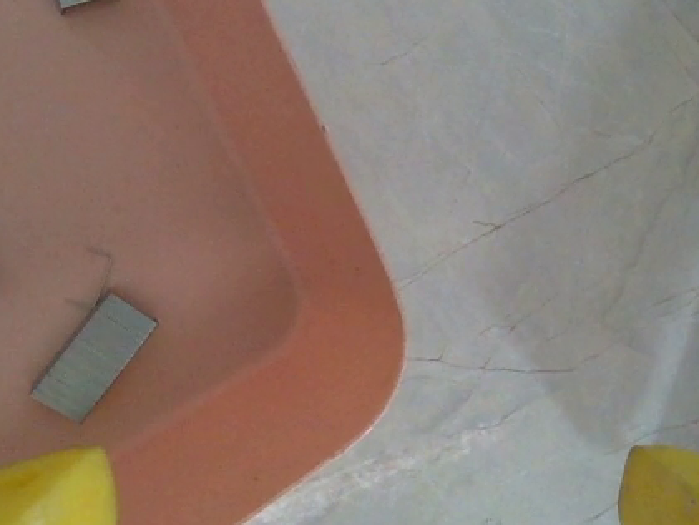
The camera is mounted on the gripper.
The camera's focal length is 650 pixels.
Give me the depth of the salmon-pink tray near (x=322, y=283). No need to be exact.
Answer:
0.15 m
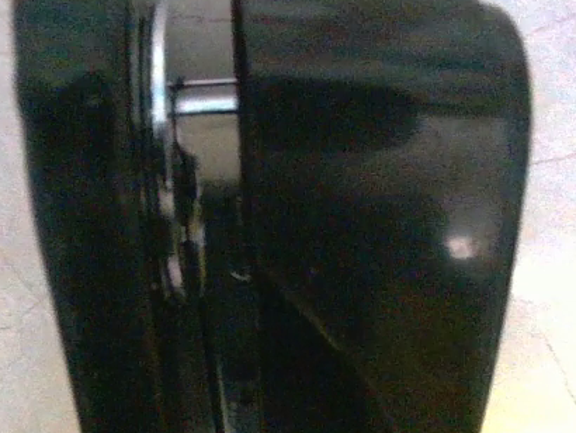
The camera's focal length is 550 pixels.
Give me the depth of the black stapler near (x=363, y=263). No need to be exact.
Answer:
0.05 m
